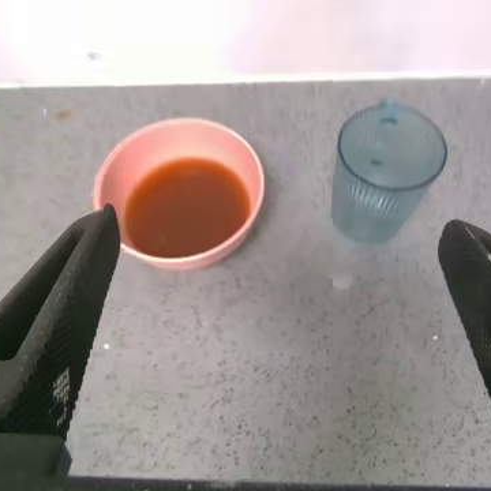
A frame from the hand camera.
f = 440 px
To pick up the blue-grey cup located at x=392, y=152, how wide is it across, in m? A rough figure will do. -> Best guess: 0.08 m.
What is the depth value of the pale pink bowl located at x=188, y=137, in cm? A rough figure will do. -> Roughly 43 cm.
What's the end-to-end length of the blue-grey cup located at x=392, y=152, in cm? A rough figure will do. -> About 12 cm, I think.
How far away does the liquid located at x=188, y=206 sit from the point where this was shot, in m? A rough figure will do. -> Close to 0.44 m.
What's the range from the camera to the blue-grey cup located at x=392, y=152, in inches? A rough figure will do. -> Approximately 15 in.
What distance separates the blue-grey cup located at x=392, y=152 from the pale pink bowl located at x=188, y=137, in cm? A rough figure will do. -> Close to 19 cm.
